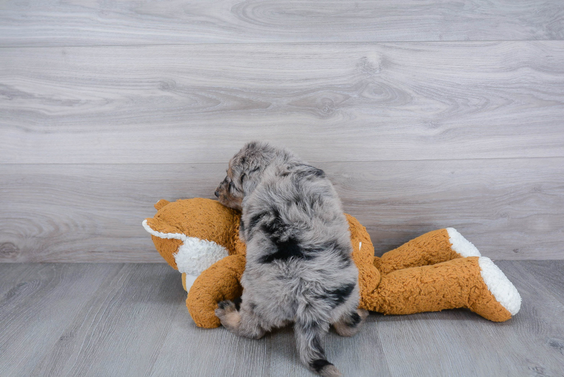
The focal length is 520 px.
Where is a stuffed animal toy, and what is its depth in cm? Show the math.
Pixel: (378, 278)
Opposite edges: (154, 241), (514, 287)
Size in the image = sqrt((514 - 154)^2 + (287 - 241)^2) = 363 px
True size ≈ 55.0 cm
Depth = focal length * true size / size in the image = 520 * 55.0 / 363 = 78.8 cm
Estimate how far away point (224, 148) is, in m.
0.909
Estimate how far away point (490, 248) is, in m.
0.952
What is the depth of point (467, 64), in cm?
86.9
